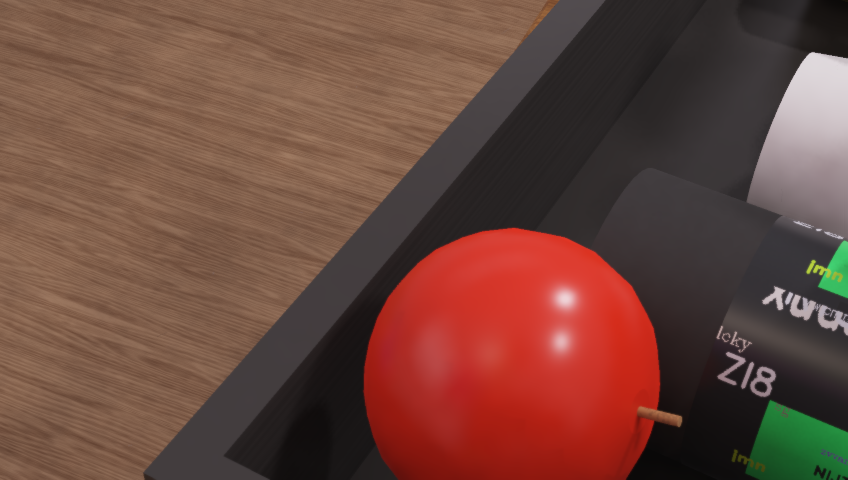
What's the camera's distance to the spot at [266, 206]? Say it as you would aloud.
One hundred fifty-three centimetres
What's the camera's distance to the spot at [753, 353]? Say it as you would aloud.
Thirty-five centimetres
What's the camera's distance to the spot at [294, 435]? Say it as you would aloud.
Thirty-five centimetres
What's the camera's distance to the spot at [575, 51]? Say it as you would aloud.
Forty-four centimetres
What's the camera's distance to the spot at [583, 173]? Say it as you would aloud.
Forty-nine centimetres
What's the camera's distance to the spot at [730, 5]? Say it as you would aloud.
Fifty-seven centimetres
